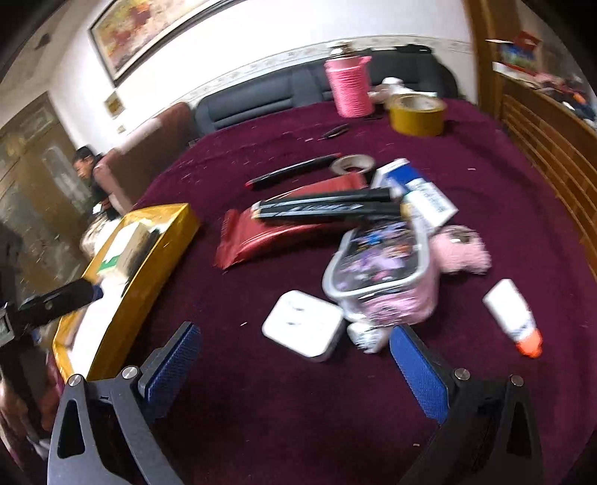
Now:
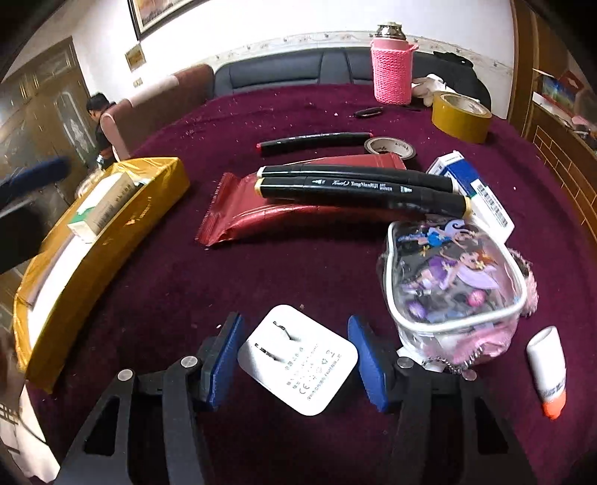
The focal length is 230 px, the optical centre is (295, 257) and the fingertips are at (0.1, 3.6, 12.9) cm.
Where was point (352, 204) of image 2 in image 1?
[321, 222]
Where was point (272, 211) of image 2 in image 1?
[269, 235]
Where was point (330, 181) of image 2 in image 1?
[304, 209]
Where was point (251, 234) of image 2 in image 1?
[256, 254]
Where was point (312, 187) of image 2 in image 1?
[292, 215]
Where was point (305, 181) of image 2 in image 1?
[287, 212]
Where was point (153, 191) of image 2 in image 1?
[173, 235]
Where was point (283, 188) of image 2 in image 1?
[273, 217]
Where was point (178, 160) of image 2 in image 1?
[188, 205]
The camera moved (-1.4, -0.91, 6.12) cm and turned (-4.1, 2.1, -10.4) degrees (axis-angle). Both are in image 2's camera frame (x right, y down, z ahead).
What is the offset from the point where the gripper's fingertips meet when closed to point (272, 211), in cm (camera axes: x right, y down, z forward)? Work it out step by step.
Match in image 1: (269, 235)
Lens distortion: small
Without the rotation = (269, 235) rotated by (4.1, -2.1, 10.4) degrees = (266, 213)
Parallax in x = 266 − 272 = -6 px, too small to triangulate
Estimated depth ≈ 15.9 cm
Right of the camera = (x − centre x) × depth ÷ focal length = (272 − 295) × 15.9 ÷ 230 = -1.6 cm
Down from the camera = (y − centre y) × depth ÷ focal length = (211 − 257) × 15.9 ÷ 230 = -3.2 cm
From the fingertips = (right, down, depth) − fingertips = (-1.6, -3.2, 15.9) − (0.1, 3.6, 12.9) = (-1.7, -6.8, 3.0) cm
Is that point where the fingertips would close? no
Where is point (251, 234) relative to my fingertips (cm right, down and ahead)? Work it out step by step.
Match in image 1: (256, 254)
Lens distortion: small
Without the rotation = (256, 254) rotated by (4.1, -2.1, 10.4) degrees = (250, 230)
Parallax in y = 230 − 234 = -4 px, too small to triangulate
Estimated depth ≈ 17.5 cm
Right of the camera = (x − centre x) × depth ÷ focal length = (251 − 295) × 17.5 ÷ 230 = -3.3 cm
Down from the camera = (y − centre y) × depth ÷ focal length = (234 − 257) × 17.5 ÷ 230 = -1.8 cm
From the fingertips = (right, down, depth) − fingertips = (-3.3, -1.8, 17.5) − (0.1, 3.6, 12.9) = (-3.4, -5.4, 4.6) cm
Is that point where the fingertips would close? no
